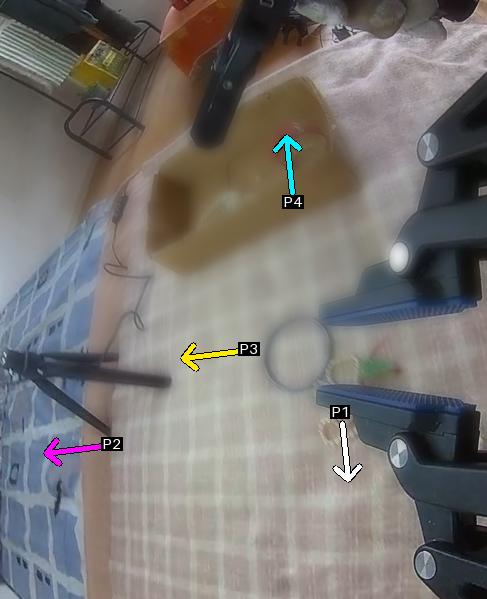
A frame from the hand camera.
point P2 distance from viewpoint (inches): 24.2
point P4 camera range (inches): 13.9
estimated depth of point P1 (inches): 9.8
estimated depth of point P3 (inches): 16.6
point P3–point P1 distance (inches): 9.5
